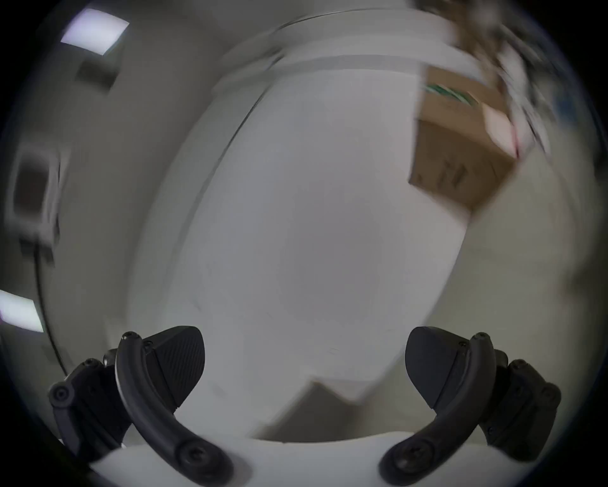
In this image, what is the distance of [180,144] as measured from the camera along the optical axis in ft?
8.422

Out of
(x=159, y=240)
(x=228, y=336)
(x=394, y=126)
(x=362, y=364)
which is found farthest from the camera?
(x=159, y=240)

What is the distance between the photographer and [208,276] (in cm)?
169.6

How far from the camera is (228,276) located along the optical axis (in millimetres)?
1577

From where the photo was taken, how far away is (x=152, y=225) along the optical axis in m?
2.591

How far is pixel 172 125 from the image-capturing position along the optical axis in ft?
7.411

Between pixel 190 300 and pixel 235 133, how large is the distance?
2.204m

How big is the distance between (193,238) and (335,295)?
5.895ft

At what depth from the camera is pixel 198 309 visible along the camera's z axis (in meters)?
1.681

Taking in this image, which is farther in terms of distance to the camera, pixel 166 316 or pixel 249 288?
pixel 166 316

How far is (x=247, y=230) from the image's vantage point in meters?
1.585

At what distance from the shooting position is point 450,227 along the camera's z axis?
0.923m

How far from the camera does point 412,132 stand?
3.555 ft

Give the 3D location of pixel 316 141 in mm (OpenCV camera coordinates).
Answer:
(108, -926, 1455)

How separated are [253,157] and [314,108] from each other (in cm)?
83.7

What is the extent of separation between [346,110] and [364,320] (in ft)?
5.888

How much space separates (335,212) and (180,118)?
3513 millimetres

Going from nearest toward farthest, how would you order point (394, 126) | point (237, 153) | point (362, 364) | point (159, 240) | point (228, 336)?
point (362, 364) < point (394, 126) < point (228, 336) < point (237, 153) < point (159, 240)

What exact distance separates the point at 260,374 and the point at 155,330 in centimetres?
228.5

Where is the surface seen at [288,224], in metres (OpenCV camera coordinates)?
(-0.129, -0.154, 1.420)

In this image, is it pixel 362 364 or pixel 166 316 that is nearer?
pixel 362 364

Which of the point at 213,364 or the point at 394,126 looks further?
the point at 213,364

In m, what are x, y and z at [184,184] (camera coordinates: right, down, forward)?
(-1.910, -0.959, 2.354)
